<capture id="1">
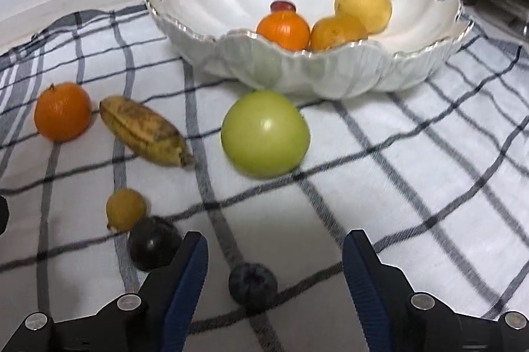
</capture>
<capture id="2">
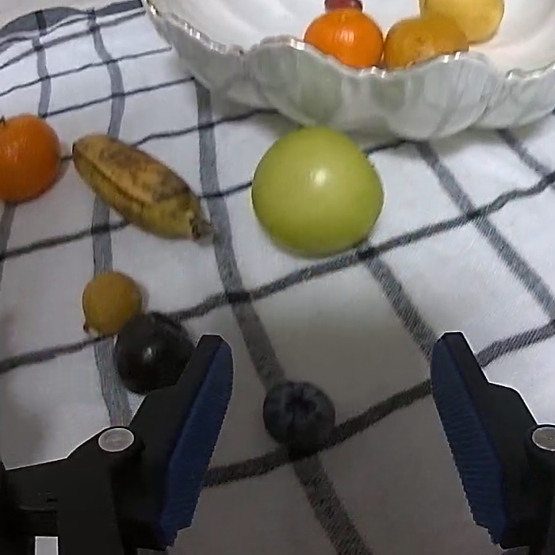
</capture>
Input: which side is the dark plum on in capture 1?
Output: Left.
